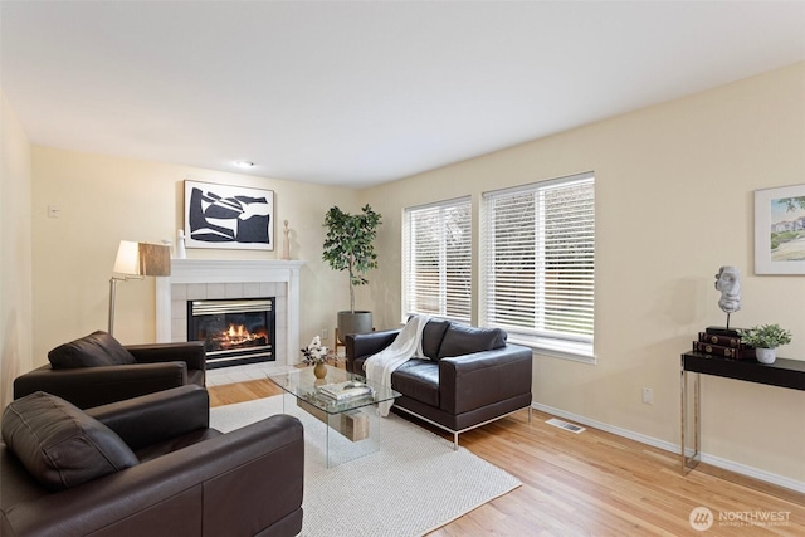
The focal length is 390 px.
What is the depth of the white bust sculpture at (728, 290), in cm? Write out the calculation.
Edges: (728, 265), (727, 313)
True size ≈ 30.1 cm
Size in pixels = sqrt((728 - 727)^2 + (313 - 265)^2) = 48 px
Depth = focal length * true size / size in pixels = 390 * 30.1 / 48 = 244.6 cm
